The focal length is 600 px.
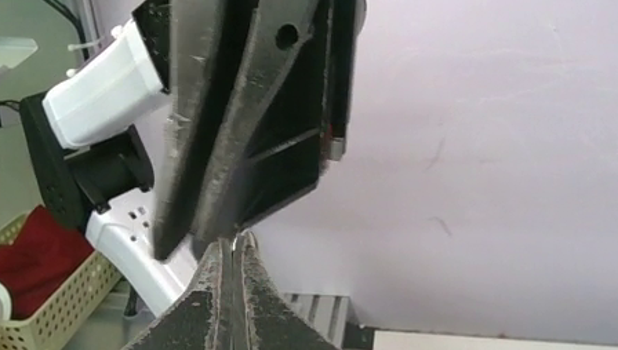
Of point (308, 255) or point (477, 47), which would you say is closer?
point (477, 47)

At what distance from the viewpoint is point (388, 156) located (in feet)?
2.414

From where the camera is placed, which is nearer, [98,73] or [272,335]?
[272,335]

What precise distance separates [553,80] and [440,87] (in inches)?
4.54

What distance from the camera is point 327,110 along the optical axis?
0.231 meters

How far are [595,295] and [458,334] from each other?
6.69 inches

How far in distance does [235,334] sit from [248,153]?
0.367ft

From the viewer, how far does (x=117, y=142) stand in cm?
51.7

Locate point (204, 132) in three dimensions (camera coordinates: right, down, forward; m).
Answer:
(-0.035, -0.014, 0.194)

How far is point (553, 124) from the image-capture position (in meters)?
0.689

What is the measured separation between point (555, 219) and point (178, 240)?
25.26 inches

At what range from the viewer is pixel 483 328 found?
81.2cm

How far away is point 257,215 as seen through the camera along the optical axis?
213 millimetres

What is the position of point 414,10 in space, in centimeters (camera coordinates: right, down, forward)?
(11.1, -17.7, 66.2)

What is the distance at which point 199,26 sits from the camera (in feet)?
0.664

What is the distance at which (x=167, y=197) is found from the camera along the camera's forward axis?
18.0cm

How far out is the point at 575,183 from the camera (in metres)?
0.713

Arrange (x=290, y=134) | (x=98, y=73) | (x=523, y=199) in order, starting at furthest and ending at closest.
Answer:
(x=523, y=199) > (x=98, y=73) > (x=290, y=134)

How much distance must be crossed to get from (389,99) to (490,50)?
0.118 meters

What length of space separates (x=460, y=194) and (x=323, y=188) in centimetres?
16.5

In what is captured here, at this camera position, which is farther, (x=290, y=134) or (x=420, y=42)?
(x=420, y=42)

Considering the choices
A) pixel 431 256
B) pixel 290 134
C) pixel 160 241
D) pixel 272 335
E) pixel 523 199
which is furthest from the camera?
pixel 431 256

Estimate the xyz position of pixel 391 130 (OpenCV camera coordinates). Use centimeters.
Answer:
(9.4, -5.3, 72.1)
